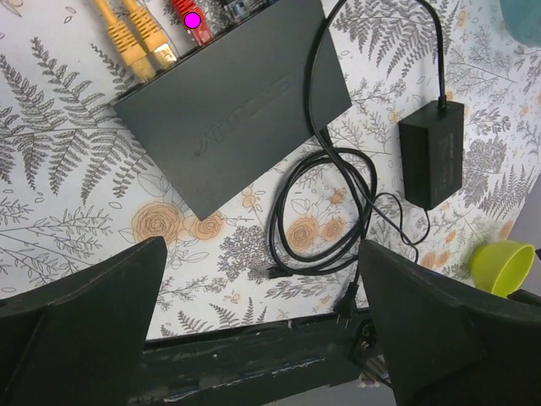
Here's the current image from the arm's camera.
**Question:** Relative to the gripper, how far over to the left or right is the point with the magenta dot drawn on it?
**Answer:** Left 43 millimetres.

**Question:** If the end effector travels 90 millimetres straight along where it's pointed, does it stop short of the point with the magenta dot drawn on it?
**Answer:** Yep.

